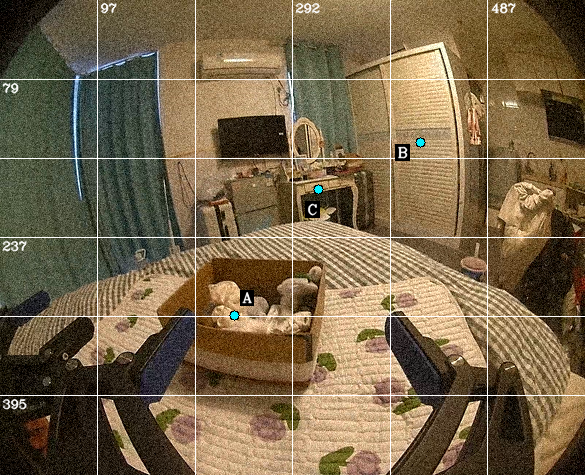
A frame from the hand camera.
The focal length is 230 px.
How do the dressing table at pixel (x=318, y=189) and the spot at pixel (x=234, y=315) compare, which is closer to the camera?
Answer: The spot at pixel (x=234, y=315).
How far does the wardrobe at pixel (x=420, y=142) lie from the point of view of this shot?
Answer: Around 177 centimeters.
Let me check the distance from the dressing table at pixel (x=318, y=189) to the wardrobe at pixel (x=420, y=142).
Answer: Around 115 centimeters.
